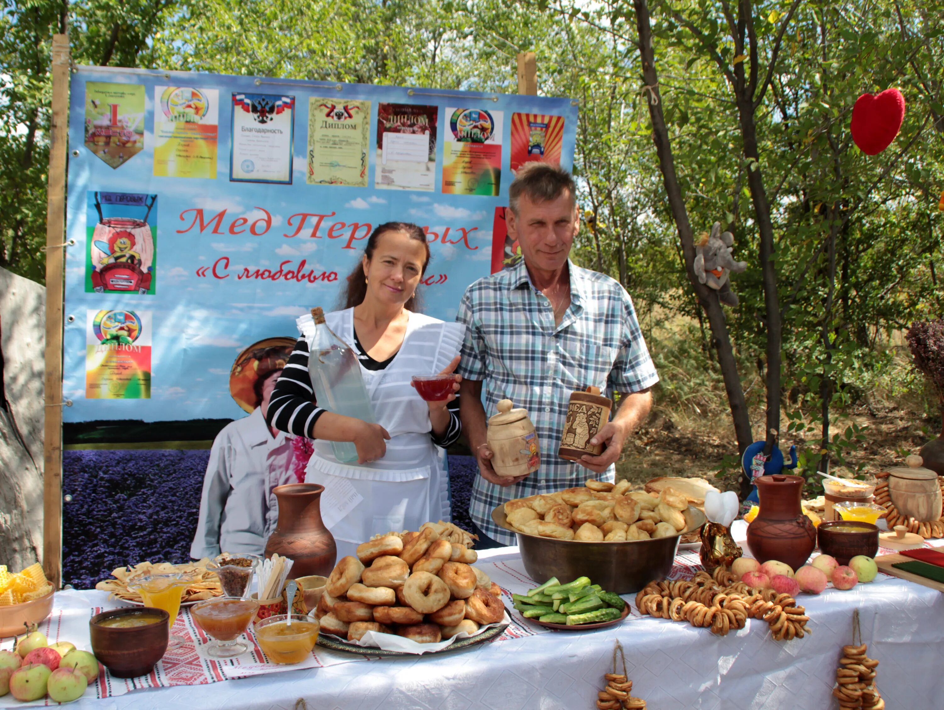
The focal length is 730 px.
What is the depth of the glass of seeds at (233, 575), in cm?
163.3
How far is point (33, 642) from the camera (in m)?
1.450
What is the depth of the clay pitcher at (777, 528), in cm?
203.7
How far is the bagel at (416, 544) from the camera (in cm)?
164.5
